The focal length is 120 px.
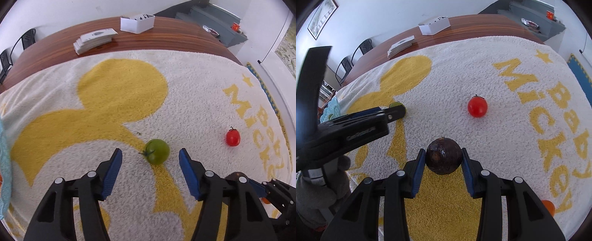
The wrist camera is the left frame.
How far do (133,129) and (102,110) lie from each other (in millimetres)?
54

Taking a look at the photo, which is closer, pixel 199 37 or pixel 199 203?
pixel 199 203

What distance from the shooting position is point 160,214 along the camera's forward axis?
0.108 m

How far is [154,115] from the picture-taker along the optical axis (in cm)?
16.6

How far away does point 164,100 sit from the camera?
180 mm

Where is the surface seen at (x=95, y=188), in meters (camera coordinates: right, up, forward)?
(-0.034, -0.044, 0.063)

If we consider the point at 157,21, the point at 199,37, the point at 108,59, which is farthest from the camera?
the point at 157,21

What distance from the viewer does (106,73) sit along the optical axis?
7.60 inches

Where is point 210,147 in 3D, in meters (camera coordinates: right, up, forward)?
(0.090, -0.039, 0.153)

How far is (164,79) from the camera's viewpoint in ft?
0.653

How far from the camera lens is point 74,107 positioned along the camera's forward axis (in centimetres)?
15.7

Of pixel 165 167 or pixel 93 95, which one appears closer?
pixel 165 167

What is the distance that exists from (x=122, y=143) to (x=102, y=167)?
0.062 meters

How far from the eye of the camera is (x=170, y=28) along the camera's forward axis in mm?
346

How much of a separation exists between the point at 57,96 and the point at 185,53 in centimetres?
29.4

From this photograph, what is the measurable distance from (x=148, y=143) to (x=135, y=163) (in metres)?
0.032

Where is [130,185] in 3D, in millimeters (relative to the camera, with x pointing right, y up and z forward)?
(-21, -75, 122)

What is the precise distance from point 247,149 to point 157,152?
176 millimetres

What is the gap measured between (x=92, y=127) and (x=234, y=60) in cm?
48.0

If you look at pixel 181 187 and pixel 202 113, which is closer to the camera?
pixel 181 187

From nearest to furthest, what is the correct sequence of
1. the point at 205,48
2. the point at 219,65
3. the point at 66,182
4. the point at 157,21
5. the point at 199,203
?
the point at 66,182, the point at 199,203, the point at 219,65, the point at 205,48, the point at 157,21

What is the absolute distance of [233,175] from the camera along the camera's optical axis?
104 mm

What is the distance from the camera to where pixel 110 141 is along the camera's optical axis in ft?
0.468
